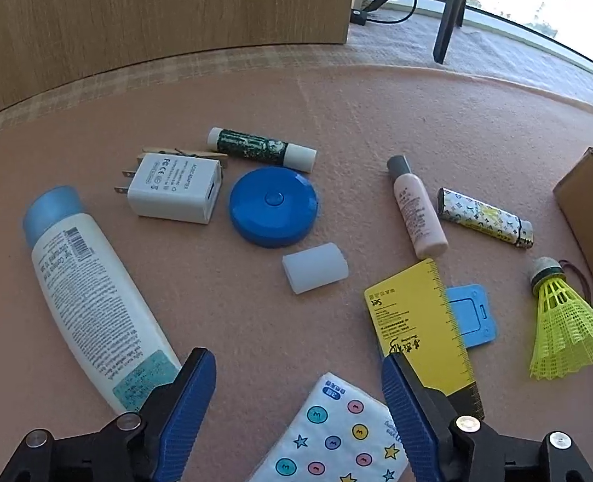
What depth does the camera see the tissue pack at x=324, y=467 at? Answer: Depth: 11.1 cm.
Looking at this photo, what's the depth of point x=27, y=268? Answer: Maybe 16.3 cm.
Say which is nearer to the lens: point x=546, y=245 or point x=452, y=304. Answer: Pretty sure it's point x=452, y=304.
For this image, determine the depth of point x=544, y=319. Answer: It's about 15.9 cm away.
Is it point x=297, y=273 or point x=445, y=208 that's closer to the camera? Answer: Pretty sure it's point x=297, y=273.
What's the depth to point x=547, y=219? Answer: I'd say 22.8 cm.
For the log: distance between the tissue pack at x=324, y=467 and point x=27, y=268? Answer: That's roughly 20.4 cm.
